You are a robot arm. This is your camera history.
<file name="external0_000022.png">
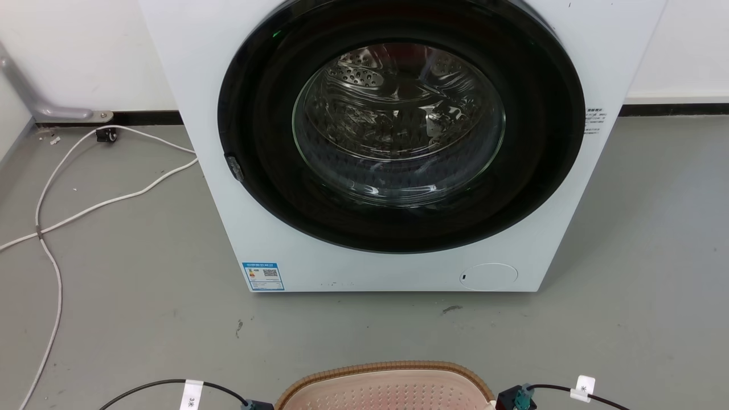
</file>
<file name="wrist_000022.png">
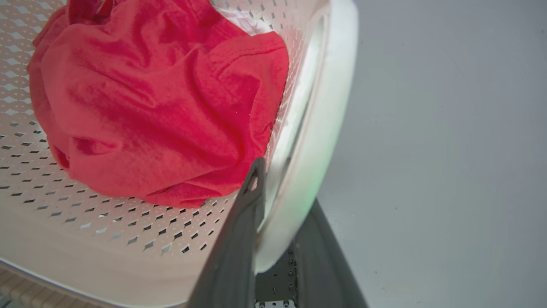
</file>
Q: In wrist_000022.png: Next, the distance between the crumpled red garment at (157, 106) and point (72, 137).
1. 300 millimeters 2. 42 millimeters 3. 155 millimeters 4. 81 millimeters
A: 4
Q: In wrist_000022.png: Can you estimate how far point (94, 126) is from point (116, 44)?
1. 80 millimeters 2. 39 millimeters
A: 1
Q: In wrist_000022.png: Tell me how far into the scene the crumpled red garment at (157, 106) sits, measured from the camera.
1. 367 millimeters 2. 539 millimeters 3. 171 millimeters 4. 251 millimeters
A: 3
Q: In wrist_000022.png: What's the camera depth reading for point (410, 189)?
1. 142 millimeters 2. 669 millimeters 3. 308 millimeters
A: 3
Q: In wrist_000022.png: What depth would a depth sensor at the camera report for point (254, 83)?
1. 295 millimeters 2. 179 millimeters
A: 2
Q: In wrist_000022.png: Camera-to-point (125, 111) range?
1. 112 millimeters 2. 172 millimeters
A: 2
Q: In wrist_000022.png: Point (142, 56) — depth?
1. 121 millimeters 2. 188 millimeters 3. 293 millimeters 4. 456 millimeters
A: 2
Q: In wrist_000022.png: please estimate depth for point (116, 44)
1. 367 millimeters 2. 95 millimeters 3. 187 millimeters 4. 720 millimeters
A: 3
